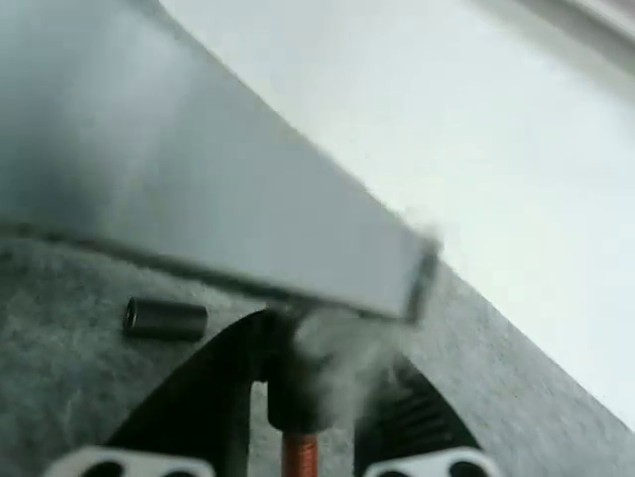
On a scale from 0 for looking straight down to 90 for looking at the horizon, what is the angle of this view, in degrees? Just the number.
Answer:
60
